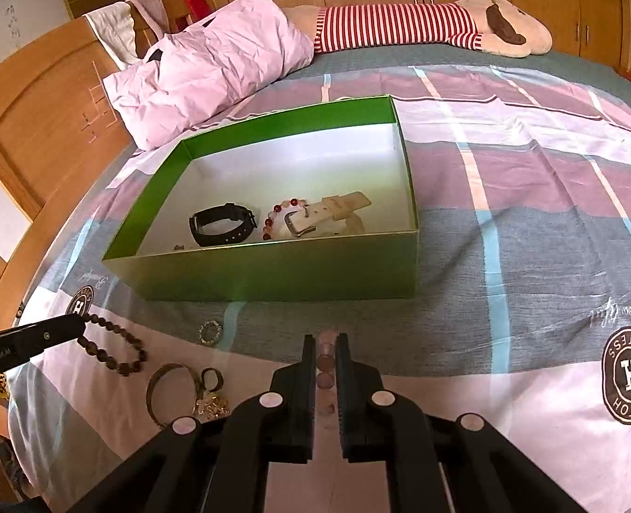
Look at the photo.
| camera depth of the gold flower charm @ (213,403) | 7.2 inches. |
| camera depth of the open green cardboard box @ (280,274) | 7.6 inches. |
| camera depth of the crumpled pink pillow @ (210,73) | 20.3 inches. |
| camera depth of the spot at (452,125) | 13.0 inches. |
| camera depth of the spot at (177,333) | 9.1 inches. |
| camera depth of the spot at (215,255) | 7.2 inches. |
